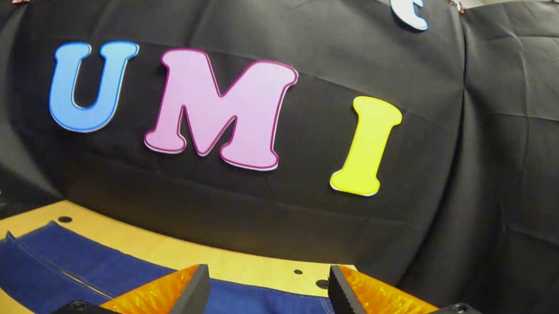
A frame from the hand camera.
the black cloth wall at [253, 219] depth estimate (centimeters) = 63.8
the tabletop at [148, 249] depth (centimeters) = 54.5
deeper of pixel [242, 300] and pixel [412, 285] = pixel [412, 285]
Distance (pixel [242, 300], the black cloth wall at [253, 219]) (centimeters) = 25.8
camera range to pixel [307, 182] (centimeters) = 62.8
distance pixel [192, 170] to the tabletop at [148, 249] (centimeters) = 28.7
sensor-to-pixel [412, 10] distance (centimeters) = 62.9
